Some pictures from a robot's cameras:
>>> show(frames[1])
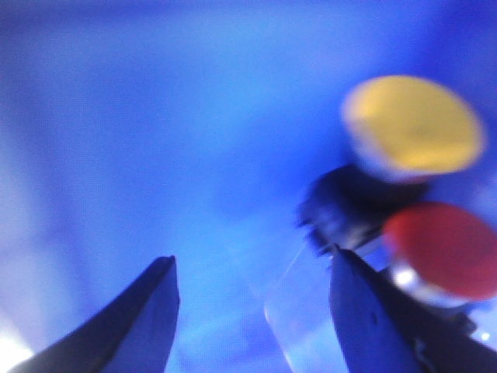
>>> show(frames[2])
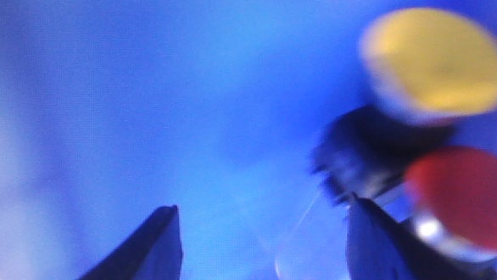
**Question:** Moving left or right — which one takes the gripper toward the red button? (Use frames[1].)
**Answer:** Right.

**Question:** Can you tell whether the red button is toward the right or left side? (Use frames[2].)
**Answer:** Right.

